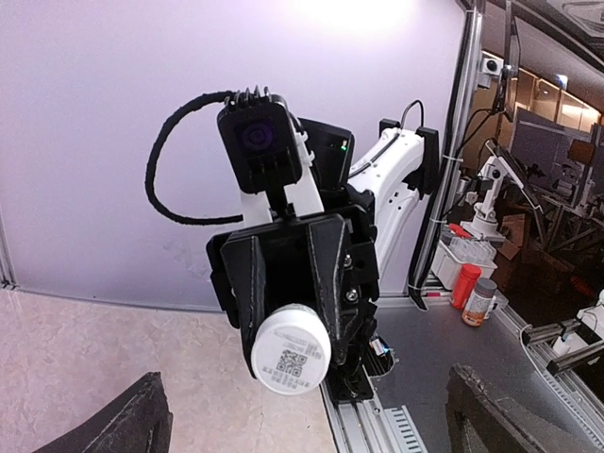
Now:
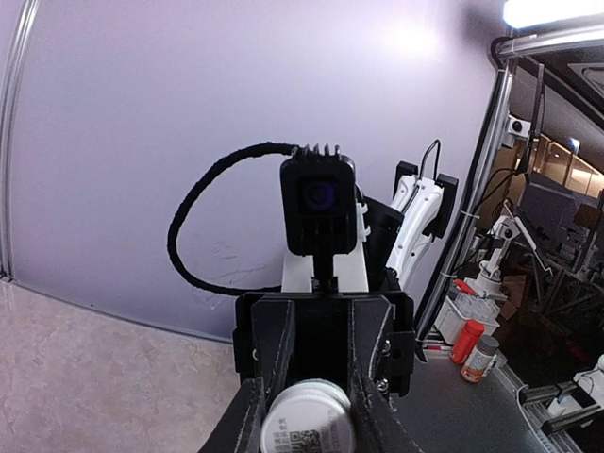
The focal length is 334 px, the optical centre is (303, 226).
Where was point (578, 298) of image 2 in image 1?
[580, 233]
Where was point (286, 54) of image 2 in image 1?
[245, 22]
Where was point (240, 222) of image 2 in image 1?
[223, 193]
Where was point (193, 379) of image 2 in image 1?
[197, 353]
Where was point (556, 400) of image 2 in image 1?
[560, 338]
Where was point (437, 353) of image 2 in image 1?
[437, 299]
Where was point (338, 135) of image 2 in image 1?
[308, 94]
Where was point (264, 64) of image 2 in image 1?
[225, 35]
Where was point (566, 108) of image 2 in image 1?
[550, 44]
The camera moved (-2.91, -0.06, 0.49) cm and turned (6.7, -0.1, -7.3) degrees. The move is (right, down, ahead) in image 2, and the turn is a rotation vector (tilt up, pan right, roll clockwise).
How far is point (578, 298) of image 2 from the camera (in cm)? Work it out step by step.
In image 1: (580, 233)
Lens distortion: too large to triangulate
Estimated depth ≈ 254.9 cm
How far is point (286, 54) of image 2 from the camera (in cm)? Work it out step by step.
In image 1: (245, 22)
Lens distortion: too large to triangulate
Estimated depth ≈ 54.7 cm
